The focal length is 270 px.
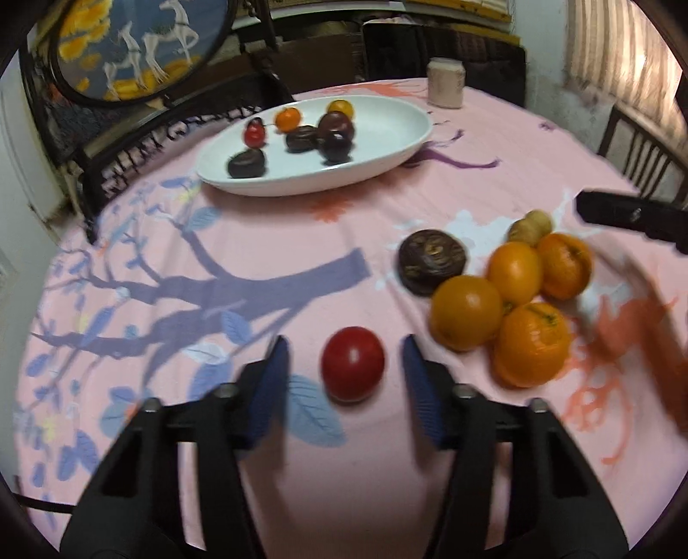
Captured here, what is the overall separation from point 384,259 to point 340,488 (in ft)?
0.42

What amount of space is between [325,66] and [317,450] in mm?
1199

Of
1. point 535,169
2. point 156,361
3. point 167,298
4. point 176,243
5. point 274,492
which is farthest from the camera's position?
point 535,169

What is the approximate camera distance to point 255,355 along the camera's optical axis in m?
0.13

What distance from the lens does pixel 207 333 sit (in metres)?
0.14

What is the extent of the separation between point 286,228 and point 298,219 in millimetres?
11

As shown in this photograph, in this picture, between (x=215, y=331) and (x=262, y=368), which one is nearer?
(x=262, y=368)

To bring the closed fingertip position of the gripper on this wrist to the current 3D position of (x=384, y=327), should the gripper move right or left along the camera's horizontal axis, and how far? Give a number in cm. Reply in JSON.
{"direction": "right", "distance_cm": 2.1}

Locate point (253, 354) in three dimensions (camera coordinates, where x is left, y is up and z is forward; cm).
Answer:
(4.7, -4.3, 12.8)

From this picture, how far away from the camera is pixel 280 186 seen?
0.575 feet

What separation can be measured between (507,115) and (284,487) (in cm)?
55.7

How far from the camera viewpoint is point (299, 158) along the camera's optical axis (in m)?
0.25

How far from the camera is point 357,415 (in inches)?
4.16

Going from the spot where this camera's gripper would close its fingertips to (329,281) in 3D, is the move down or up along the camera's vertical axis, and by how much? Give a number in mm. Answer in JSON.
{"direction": "up", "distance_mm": 29}

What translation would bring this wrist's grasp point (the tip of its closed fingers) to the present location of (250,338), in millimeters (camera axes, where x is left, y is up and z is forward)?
(50, -1, 4)

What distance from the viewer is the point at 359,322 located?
0.14 metres

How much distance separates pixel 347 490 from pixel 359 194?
0.20m

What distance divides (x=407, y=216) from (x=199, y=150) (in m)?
0.34

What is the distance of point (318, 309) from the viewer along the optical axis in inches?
5.65

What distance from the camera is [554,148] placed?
26.0 centimetres

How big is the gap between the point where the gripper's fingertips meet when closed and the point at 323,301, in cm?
2.7

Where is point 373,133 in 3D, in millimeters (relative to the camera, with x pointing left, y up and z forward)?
(-35, 163, 278)

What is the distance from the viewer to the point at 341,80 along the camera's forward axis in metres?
0.91

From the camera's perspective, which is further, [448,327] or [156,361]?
[156,361]

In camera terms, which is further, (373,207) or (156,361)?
(373,207)

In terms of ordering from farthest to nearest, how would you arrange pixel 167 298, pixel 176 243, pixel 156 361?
pixel 176 243 > pixel 167 298 > pixel 156 361

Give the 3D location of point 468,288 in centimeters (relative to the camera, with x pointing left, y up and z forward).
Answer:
(-5.4, -0.7, 10.6)
